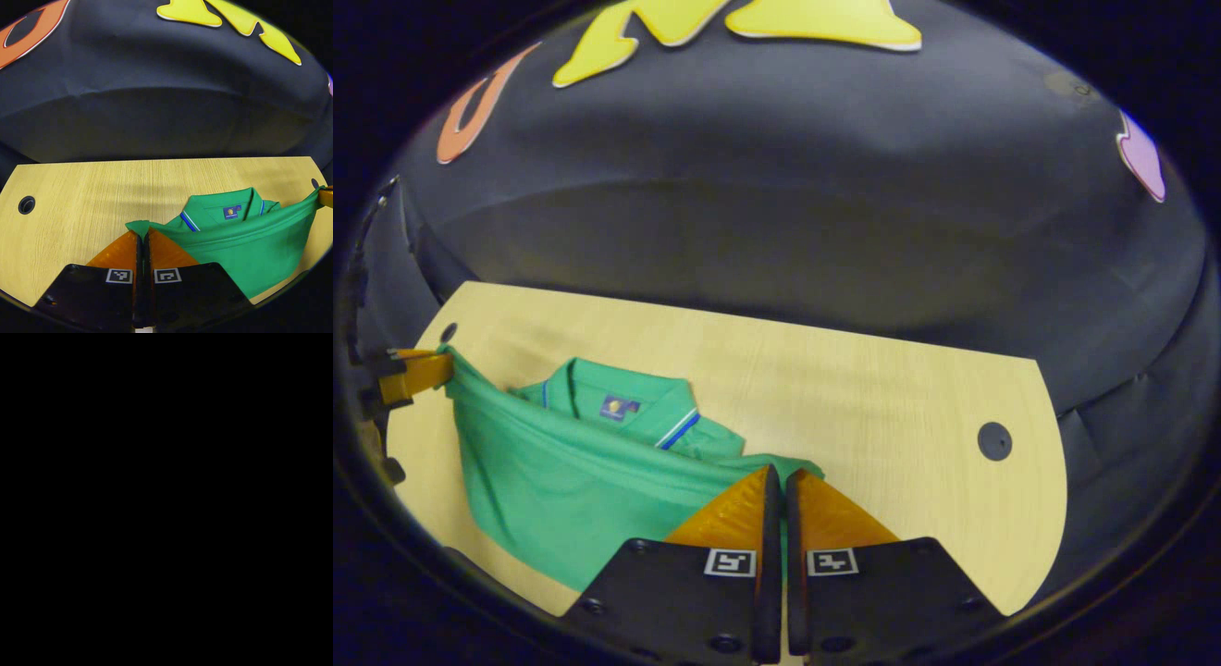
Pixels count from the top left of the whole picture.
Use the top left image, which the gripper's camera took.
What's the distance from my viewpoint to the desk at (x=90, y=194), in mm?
Approximately 316 mm
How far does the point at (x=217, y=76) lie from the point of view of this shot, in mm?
Approximately 205 mm
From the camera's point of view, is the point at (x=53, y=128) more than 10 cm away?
Yep
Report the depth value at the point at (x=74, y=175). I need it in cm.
Approximately 34.5 cm
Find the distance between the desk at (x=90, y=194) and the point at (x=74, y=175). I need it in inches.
Approximately 3.5 in
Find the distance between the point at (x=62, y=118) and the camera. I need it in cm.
Approximately 22.5 cm
